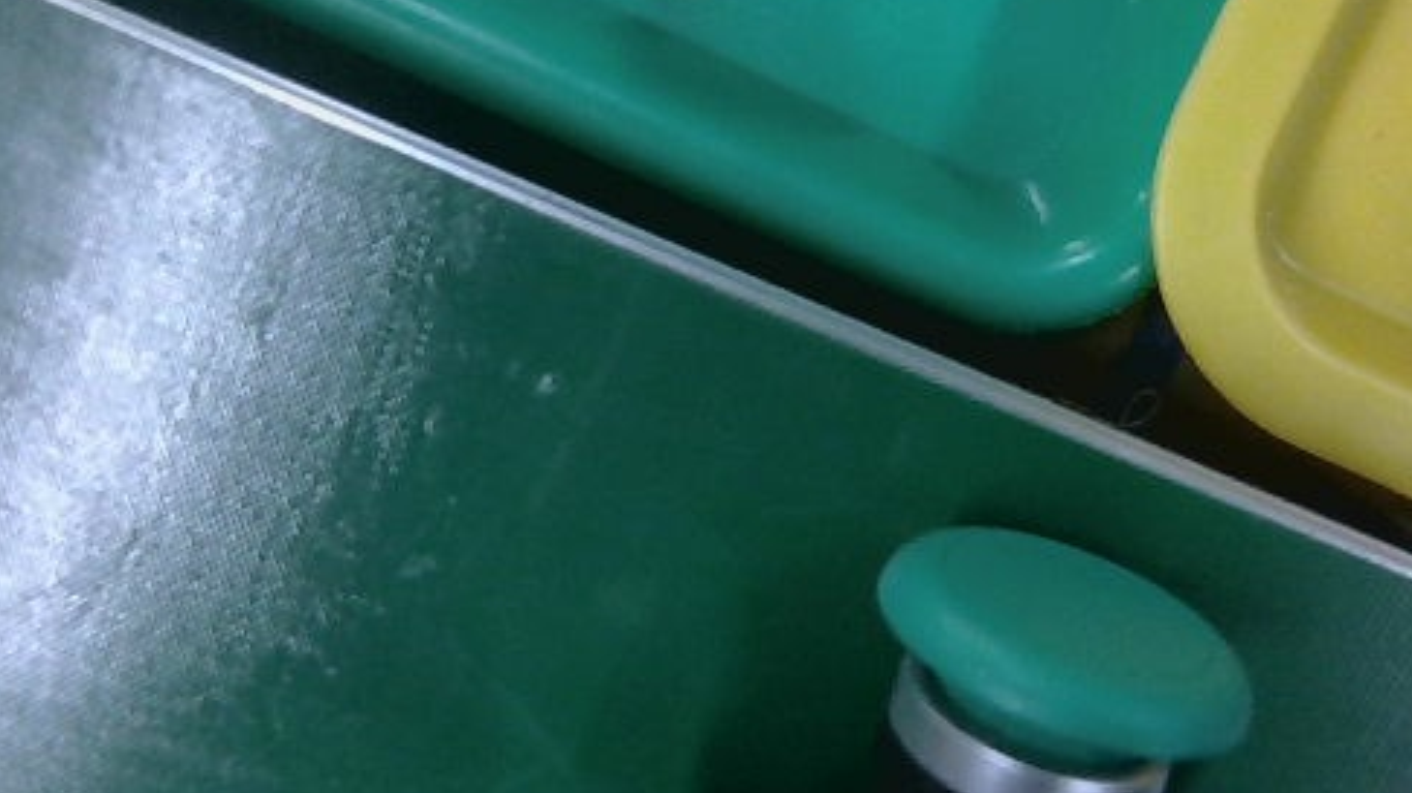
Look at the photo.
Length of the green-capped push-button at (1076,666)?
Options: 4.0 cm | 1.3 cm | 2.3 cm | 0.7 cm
4.0 cm
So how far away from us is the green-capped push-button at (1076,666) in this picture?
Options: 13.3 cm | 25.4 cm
13.3 cm
